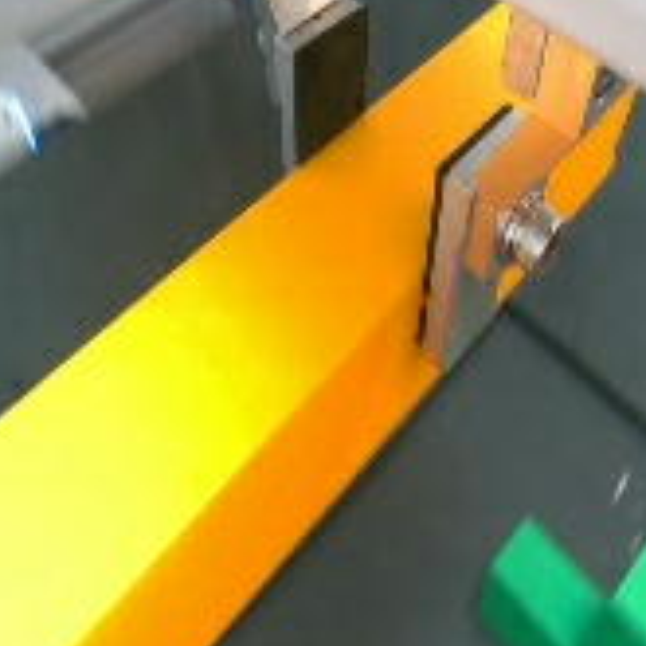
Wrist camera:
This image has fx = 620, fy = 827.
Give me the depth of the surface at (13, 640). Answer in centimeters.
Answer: 9.7 cm.
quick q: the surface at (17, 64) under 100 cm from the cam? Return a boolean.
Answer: True
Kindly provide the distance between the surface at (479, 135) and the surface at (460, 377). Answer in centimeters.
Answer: 29.4 cm.
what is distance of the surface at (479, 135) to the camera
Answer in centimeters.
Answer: 12.9 cm.
